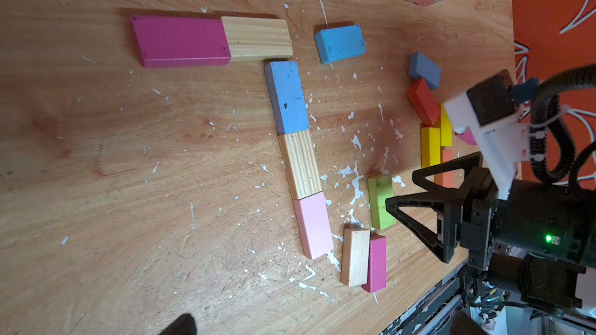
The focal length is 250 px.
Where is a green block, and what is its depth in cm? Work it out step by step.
Position in the image: (380, 184)
Opposite edges: (379, 176), (384, 228)
Size in the image = √((384 - 379)² + (228 - 176)²) = 52 px
Physical size ≈ 6.1 cm
Distance from the camera = focal length × physical size / size in the image = 250 × 6.1 / 52 = 29.3 cm
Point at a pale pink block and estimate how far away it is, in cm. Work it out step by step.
Position in the image: (312, 217)
Opposite edges: (308, 196), (320, 255)
Size in the image = √((320 - 308)² + (255 - 196)²) = 60 px
Physical size ≈ 5.9 cm
Distance from the camera = focal length × physical size / size in the image = 250 × 5.9 / 60 = 24.6 cm
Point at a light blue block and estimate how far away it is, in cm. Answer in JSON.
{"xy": [423, 69], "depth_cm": 35.4}
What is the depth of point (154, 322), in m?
0.190
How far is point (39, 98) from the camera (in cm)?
15.3
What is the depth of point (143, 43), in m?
0.171
